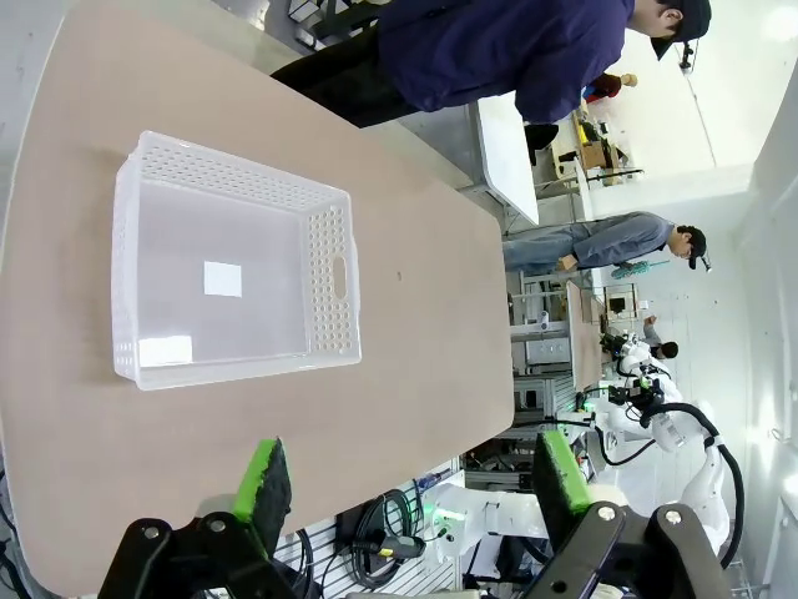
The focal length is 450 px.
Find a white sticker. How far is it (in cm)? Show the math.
Position in the image: (222, 277)
Edge pixels: (223, 263), (223, 295)
Span in pixels = 295 - 263 = 32 px
Real span: about 3.4 cm
Distance from the camera = focal length * real span / span in pixels = 450 * 3.4 / 32 = 47.8 cm
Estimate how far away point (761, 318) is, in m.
2.814
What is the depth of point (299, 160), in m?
0.581
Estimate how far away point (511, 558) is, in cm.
202.5
